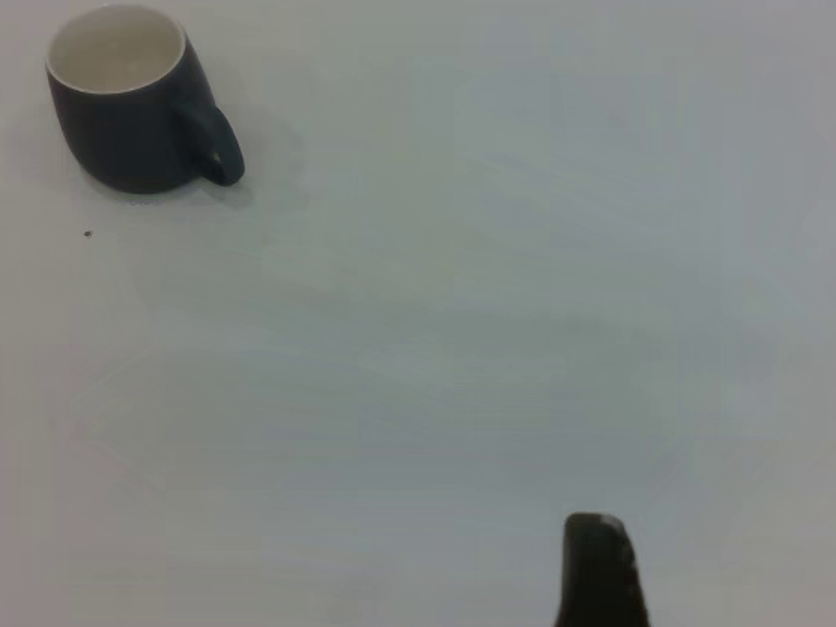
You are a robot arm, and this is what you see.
- the cup seen at (142,121), width
- 3.6 inches.
- What depth does the camera see the cup seen at (142,121) at?
- 21.1 inches.
